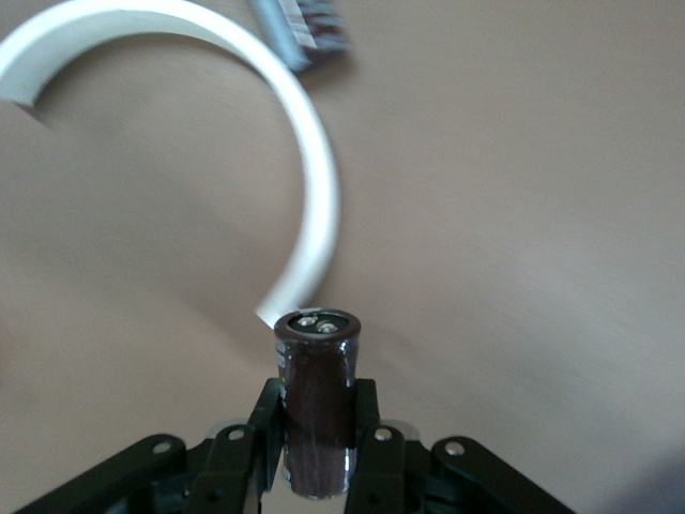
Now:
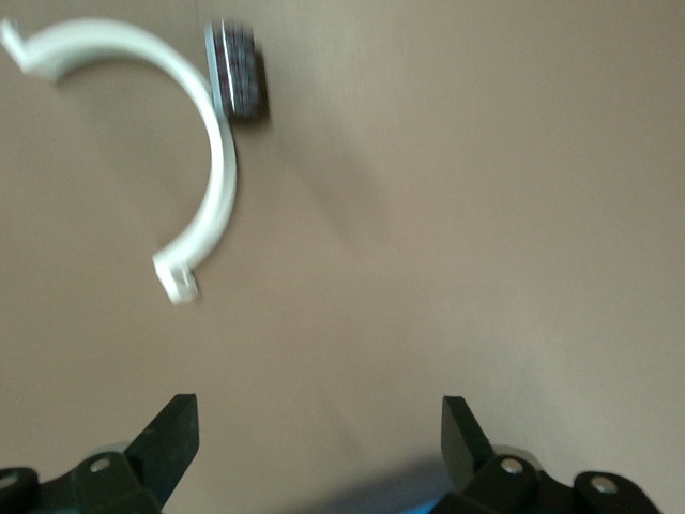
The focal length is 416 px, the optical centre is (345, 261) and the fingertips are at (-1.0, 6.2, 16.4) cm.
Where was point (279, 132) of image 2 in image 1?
[370, 76]
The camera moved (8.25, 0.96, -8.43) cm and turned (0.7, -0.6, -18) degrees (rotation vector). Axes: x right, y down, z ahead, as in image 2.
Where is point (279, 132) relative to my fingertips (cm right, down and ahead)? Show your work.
Same point in image 1: (370, 76)
Lens distortion: small
Corrected for the turn = (370, 76) rotated by (-0.7, 0.6, 18) degrees = (429, 99)
Disparity in x = 429 - 279 = 150 px
Pixels from centre = 429 - 345 = 84 px
Depth = (focal length · move right - pixels from centre · move ahead) / disparity = (416 · 8.25 - 84 · (-8.43)) / 150 = (3432 - (-708.12)) / 150 = 4140.12 / 150 = 27.6 cm
Right of the camera = (x - centre x) · depth / focal length = (279 - 345) · 27.6 / 416 = -4.4 cm
Down from the camera = (y - centre y) · depth / focal length = (132 - 261) · 27.6 / 416 = -8.6 cm
From the fingertips = (right, down, depth) - fingertips = (-4.4, -8.6, 27.6) - (-1.0, 6.2, 16.4) = (-3.4, -14.8, 11.2) cm
Between the fingers? no
